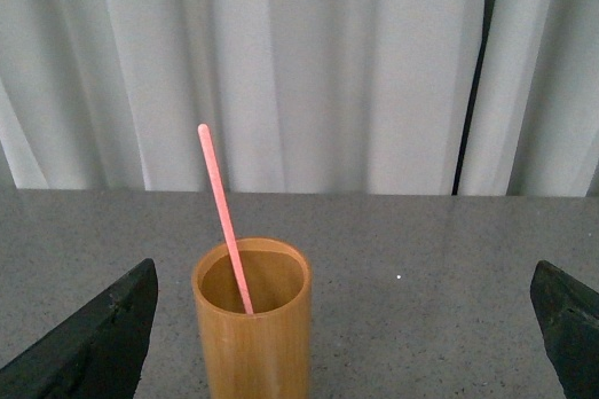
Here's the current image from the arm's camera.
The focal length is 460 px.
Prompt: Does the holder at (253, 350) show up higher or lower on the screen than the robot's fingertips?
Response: lower

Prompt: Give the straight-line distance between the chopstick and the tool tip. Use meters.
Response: 0.24 m

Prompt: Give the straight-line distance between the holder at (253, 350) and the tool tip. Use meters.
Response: 0.21 m

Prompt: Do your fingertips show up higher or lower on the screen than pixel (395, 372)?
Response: higher

